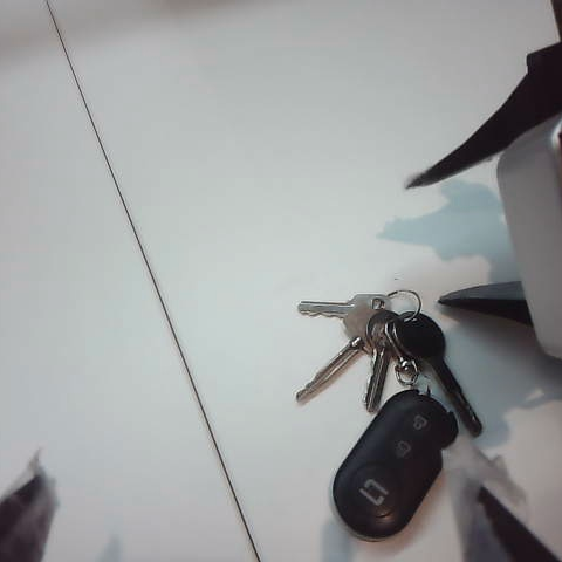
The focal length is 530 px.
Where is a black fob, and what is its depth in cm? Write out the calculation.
Location: (391, 475)
Edges: (350, 530), (436, 401)
Span in the image = sqrt((436 - 350)^2 + (530 - 401)^2) = 155 px
Real span ≈ 6.9 cm
Depth = focal length * real span / span in the image = 530 * 6.9 / 155 = 23.6 cm
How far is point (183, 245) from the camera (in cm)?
31.7
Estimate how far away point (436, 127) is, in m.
0.361
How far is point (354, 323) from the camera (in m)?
0.280
